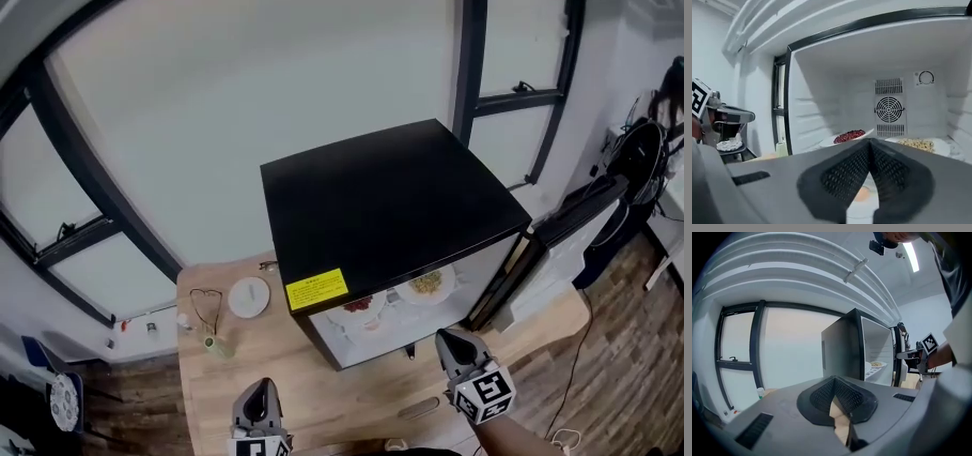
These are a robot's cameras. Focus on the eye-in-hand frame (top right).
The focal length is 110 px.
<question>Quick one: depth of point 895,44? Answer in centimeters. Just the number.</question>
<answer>16.1</answer>
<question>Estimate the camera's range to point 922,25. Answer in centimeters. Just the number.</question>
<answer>9.3</answer>
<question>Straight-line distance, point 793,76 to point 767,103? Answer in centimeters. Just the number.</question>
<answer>181.5</answer>
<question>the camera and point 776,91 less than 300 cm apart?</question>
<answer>Yes</answer>
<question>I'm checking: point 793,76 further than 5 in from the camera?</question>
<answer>Yes</answer>
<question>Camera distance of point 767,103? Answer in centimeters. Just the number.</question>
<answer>182.1</answer>
